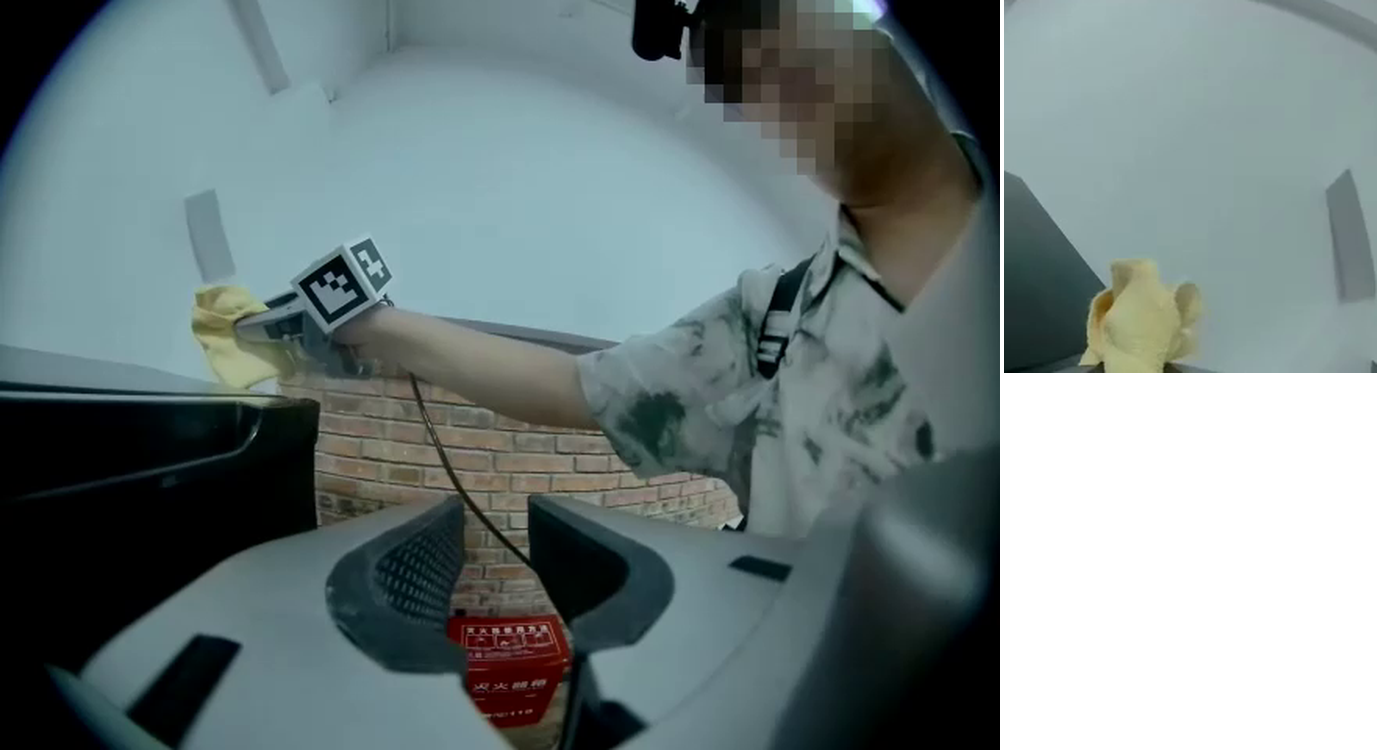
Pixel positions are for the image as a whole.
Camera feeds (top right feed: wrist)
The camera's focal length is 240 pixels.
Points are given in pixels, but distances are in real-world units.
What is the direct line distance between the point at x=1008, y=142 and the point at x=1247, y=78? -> The actual distance between the point at x=1008, y=142 and the point at x=1247, y=78 is close to 92.3 centimeters.
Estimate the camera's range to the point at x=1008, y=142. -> By my estimate, the point at x=1008, y=142 is 85.0 centimeters from the camera.
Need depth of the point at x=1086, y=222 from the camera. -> The scene depth at the point at x=1086, y=222 is 63.9 centimeters.
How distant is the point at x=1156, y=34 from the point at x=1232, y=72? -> The straight-line distance between the point at x=1232, y=72 and the point at x=1156, y=34 is 33.7 centimeters.
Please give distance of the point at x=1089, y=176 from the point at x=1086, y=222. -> From the point at x=1089, y=176 to the point at x=1086, y=222 it is 14.4 centimeters.
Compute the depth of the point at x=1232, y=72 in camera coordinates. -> Relative to the camera, the point at x=1232, y=72 sits at a depth of 70.1 centimeters.
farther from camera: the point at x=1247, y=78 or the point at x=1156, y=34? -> Looking at the point at x=1247, y=78 and the point at x=1156, y=34, the one further back is the point at x=1156, y=34.
